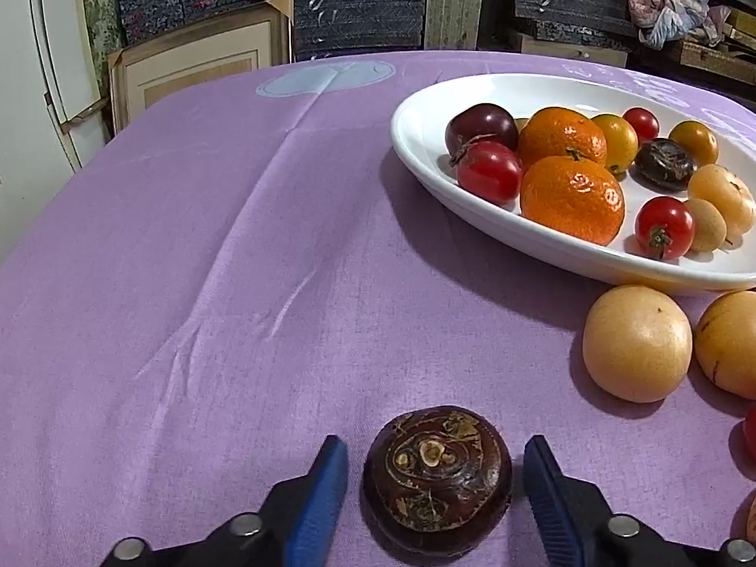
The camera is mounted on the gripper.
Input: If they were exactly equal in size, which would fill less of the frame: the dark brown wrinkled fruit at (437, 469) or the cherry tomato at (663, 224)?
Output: The cherry tomato.
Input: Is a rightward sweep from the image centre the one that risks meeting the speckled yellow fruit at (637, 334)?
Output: Yes.
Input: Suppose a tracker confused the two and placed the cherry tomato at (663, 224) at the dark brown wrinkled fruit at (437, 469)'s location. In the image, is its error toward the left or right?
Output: Left.
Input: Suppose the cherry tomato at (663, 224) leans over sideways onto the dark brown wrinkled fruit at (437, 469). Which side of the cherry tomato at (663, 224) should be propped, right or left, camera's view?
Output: Left.
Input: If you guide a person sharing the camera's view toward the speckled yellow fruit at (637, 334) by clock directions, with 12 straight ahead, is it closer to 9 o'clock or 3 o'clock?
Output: 3 o'clock.
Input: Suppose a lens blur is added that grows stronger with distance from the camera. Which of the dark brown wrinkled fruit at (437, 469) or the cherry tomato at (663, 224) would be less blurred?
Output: The dark brown wrinkled fruit.
